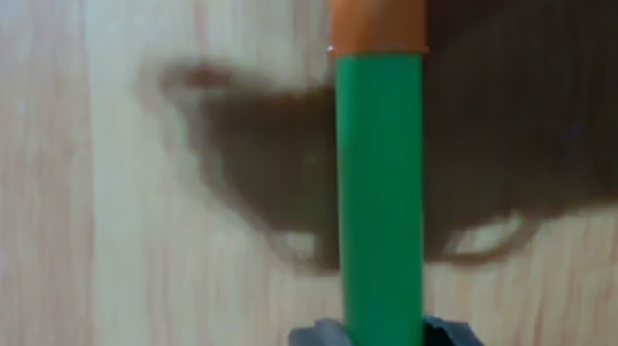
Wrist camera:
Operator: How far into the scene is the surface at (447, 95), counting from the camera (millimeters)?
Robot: 264 mm.
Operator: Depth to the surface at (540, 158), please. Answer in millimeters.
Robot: 277 mm.
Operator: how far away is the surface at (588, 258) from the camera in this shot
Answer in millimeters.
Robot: 296 mm.
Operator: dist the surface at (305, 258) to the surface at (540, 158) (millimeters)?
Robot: 80 mm.
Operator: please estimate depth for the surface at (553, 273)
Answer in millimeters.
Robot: 297 mm.
